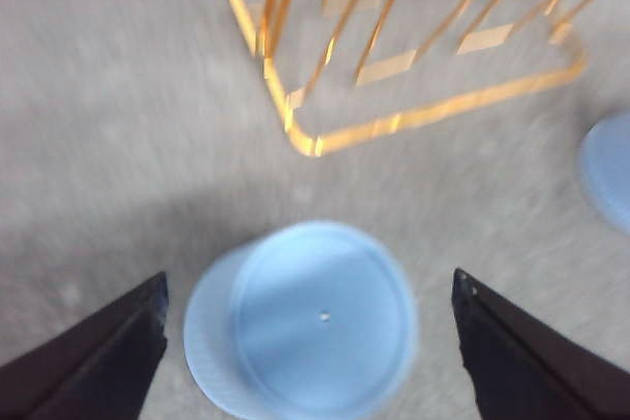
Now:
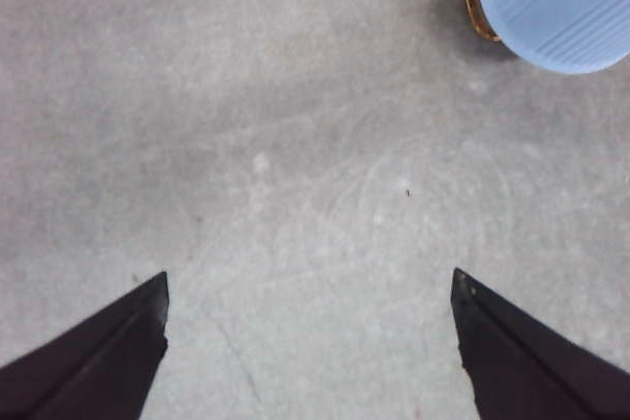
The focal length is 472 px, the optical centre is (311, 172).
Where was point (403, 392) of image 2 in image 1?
out of view
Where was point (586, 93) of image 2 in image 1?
[404, 195]
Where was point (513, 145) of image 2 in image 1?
hidden
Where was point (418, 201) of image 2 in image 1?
hidden
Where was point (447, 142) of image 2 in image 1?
hidden
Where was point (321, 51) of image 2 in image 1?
[142, 173]
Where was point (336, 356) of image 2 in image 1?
out of view
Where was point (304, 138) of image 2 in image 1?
[124, 263]
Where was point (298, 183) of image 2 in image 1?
hidden
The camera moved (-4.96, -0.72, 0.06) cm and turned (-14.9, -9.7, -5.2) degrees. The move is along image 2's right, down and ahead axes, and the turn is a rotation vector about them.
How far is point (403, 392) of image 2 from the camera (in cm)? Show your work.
In image 1: out of view, so can't triangulate
Depth ~ 24.8 cm
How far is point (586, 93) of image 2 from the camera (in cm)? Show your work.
In image 1: (404, 195)
Lens distortion: small
Corrected for the turn = (404, 195) rotated by (14.9, 9.7, 5.2) degrees = (497, 82)
Disparity in x = 497 - 586 = -89 px
Pixels from centre = 497 - 311 = 186 px
Depth = (focal length * move right - pixels from centre * move ahead) / disparity = (472 * (-4.96) - 186 * 0.06) / (-89) = (-2341.12 - 11.16) / (-89) = -2352.28 / (-89) = 26.4 cm
